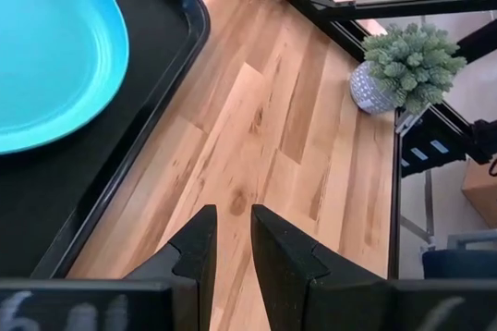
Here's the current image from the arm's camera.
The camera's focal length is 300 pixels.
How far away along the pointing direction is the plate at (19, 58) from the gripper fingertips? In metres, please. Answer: 0.199 metres in the pointing direction.
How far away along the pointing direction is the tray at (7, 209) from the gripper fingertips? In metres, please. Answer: 0.115 metres in the pointing direction.
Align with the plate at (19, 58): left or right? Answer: Should be left.
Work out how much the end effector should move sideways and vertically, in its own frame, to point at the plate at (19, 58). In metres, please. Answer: Move the gripper 0.189 metres left and 0.056 metres up.
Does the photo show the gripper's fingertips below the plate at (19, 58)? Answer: Yes.
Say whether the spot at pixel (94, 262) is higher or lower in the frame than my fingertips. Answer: In the frame, the spot at pixel (94, 262) appears lower than the fingertips.
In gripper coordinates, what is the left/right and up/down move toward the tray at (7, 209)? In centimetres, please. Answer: The sideways and vertical offset from the gripper's axis to the tray at (7, 209) is 17.3 centimetres left and 5.8 centimetres down.
